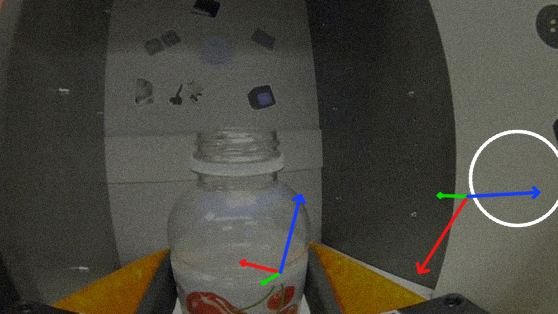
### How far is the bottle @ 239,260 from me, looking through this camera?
105 mm

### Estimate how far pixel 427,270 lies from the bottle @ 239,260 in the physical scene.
284 mm

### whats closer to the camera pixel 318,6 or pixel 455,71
Pixel 455,71

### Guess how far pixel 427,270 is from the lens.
285 mm

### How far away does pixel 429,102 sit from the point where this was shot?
286 mm

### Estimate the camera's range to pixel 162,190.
385 mm

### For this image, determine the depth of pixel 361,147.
400 mm

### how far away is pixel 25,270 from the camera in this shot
96 mm

